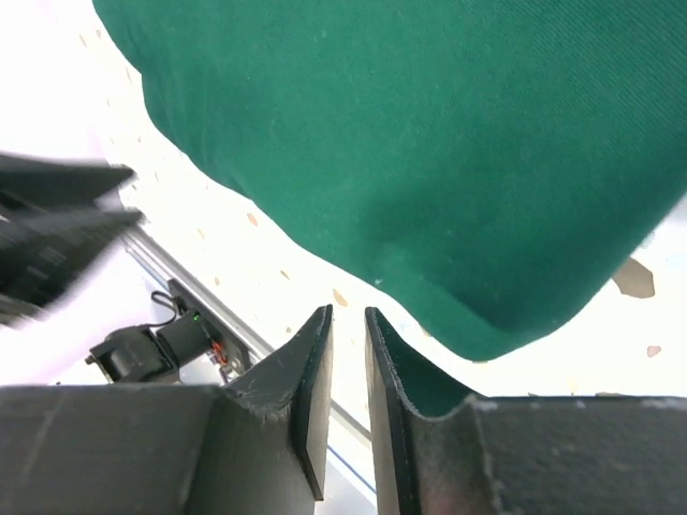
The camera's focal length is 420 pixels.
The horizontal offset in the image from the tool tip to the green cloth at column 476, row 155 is 38 millimeters to the right.
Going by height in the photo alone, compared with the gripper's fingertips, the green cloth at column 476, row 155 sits higher.
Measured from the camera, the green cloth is 123 millimeters away.
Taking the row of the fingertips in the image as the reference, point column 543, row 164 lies above it.
